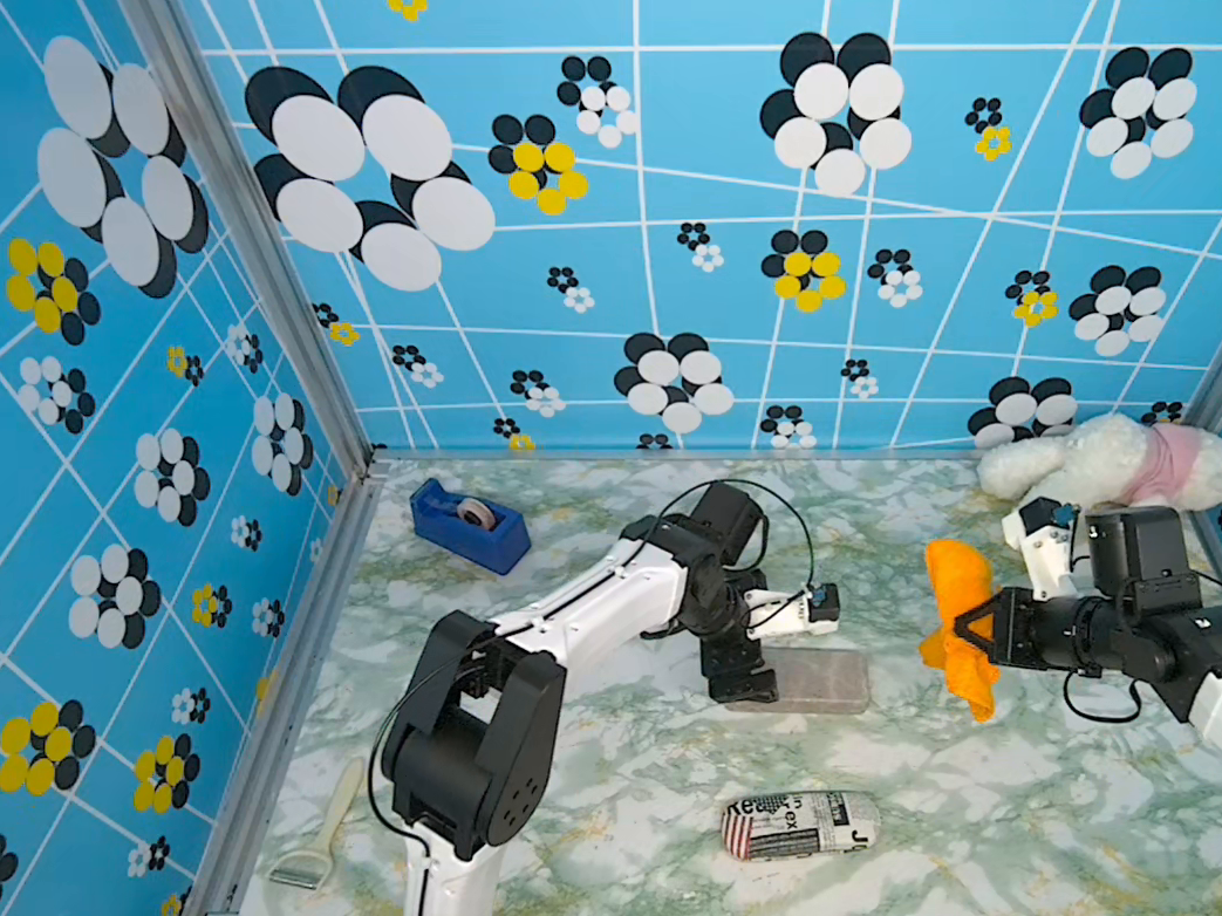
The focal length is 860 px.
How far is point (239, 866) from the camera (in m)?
0.89
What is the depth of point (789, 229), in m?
1.01
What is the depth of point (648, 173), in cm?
95.9
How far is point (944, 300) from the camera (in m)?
1.09
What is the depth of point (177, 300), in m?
0.88
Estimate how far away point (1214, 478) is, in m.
1.08
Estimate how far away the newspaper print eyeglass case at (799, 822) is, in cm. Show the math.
Edges: (722, 830), (876, 814)
Actual size ~ 15.5 cm
Size in the image = sqrt((876 - 722)**2 + (830 - 814)**2) = 155 px
Distance from the camera = focal length * actual size / size in the image = 860 * 15.5 / 155 = 86.0 cm
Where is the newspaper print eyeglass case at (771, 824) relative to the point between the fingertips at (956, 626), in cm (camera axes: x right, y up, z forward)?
-17.3, -20.2, 4.2
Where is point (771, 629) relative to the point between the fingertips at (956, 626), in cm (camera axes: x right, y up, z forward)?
-17.5, -0.5, 1.2
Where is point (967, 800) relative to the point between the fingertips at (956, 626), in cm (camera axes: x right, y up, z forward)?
3.6, -19.4, 9.1
